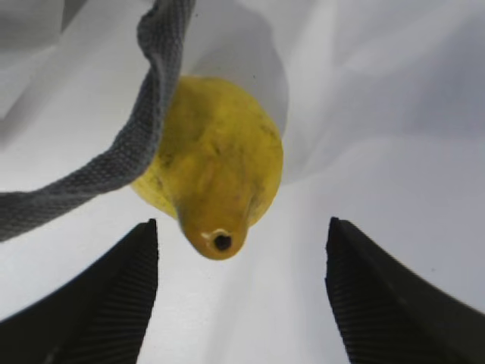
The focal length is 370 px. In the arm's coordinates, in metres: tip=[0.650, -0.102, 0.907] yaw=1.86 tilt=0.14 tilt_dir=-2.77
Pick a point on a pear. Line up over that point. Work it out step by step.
Pear: pixel (215, 166)
Where the gripper would land: (240, 246)
Error right in the image ~ -0.008 m
Error up in the image ~ 0.022 m
Image right, in the arm's axes = (cos(yaw), sin(yaw)) = (cos(1.86), sin(1.86)) = (-0.285, 0.958)
Image up, in the arm's axes = (-sin(yaw), cos(yaw)) = (-0.958, -0.285)
Move = error right * image right + error up * image up = -0.008 * (-0.285, 0.958) + 0.022 * (-0.958, -0.285) = (-0.019, -0.014) m
Target = tip + move = (0.650, -0.102) + (-0.019, -0.014) = (0.631, -0.116) m
Length of the move = sqrt((-0.019)**2 + (-0.014)**2) = 0.024 m
Lined up to begin with (within 0.02 m)? 0.024 >= 0.02, so no
